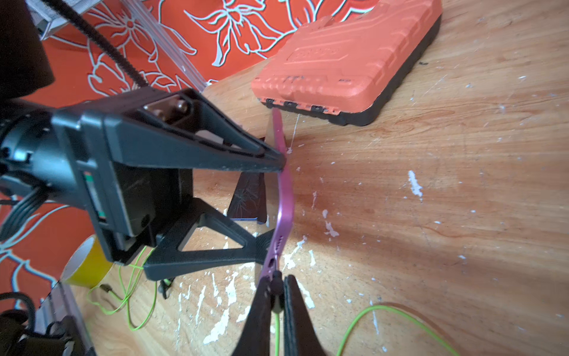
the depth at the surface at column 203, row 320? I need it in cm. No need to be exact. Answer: About 23 centimeters
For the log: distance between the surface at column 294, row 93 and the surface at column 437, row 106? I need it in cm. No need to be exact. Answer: About 18 centimeters
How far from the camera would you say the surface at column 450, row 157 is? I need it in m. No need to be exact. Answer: About 0.19 meters
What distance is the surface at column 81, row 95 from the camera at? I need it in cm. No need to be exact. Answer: About 56 centimeters
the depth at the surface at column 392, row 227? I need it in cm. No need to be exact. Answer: About 18 centimeters
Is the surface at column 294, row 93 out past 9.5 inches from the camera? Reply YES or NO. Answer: YES
